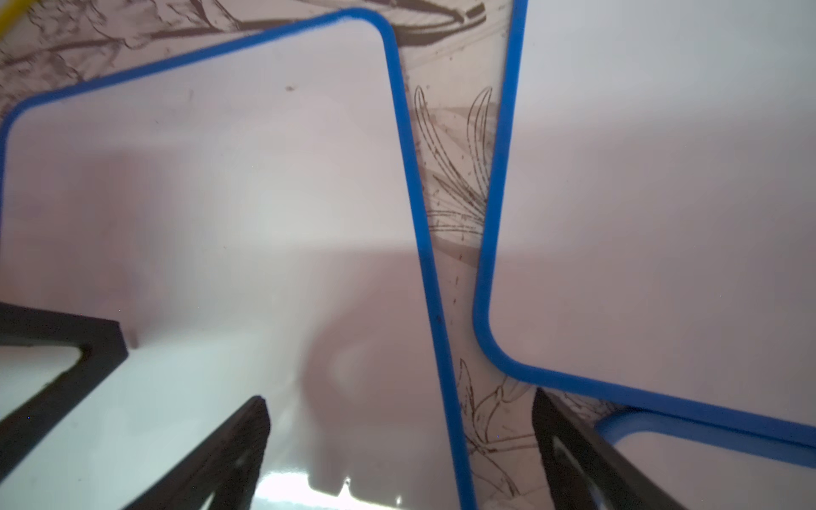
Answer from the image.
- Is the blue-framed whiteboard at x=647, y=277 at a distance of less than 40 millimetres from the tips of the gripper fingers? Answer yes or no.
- No
